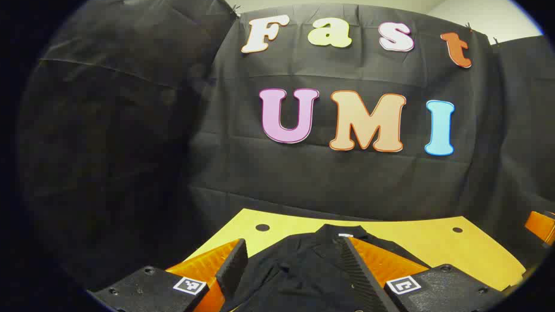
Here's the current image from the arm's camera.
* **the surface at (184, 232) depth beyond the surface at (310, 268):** 52 centimeters
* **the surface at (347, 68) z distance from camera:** 75 centimeters
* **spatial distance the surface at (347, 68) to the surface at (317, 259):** 88 centimeters
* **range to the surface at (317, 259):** 42 centimeters
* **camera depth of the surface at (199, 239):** 99 centimeters
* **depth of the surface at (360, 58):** 72 centimeters
